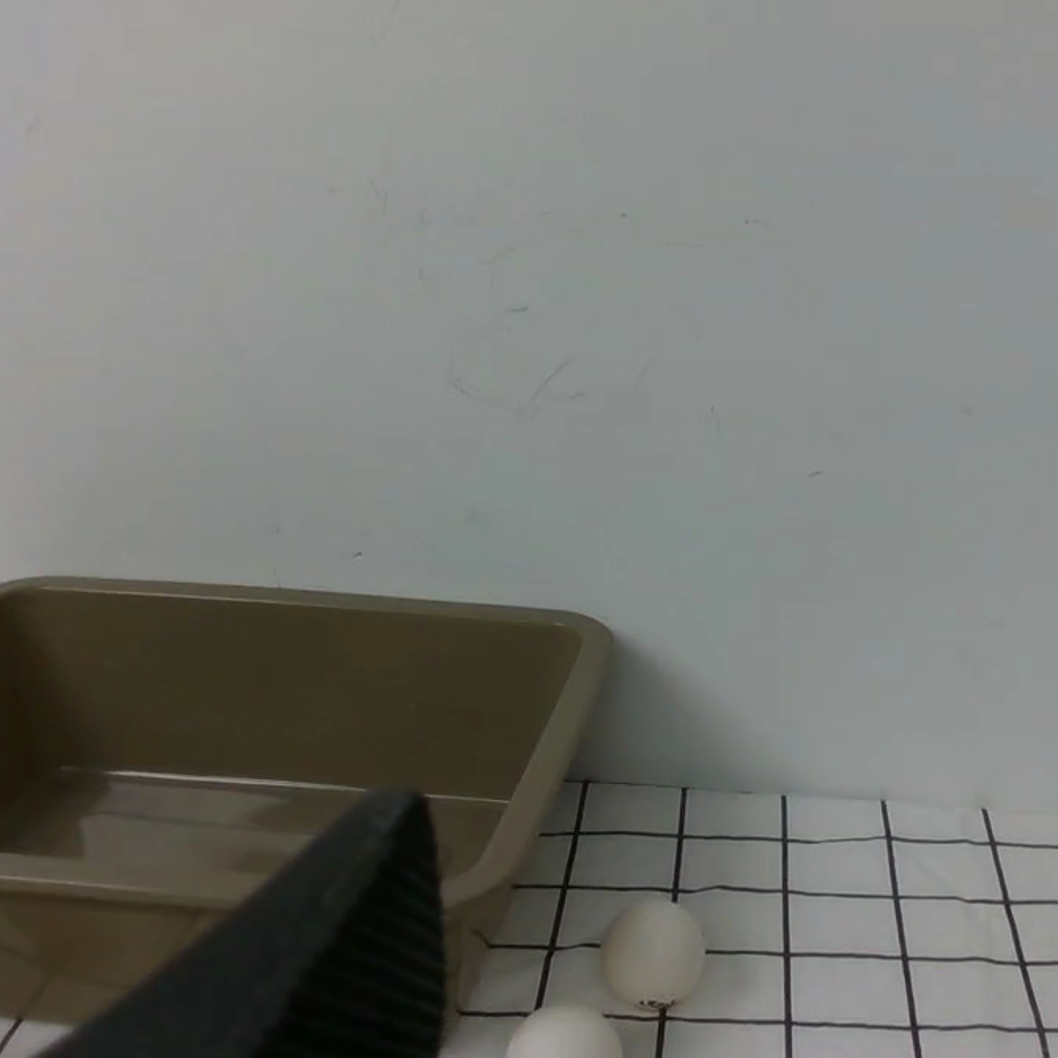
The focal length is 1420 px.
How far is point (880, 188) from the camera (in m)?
0.58
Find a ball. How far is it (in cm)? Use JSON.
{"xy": [651, 953], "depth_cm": 53.7}
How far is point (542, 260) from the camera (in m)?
0.61
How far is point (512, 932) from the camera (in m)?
0.58
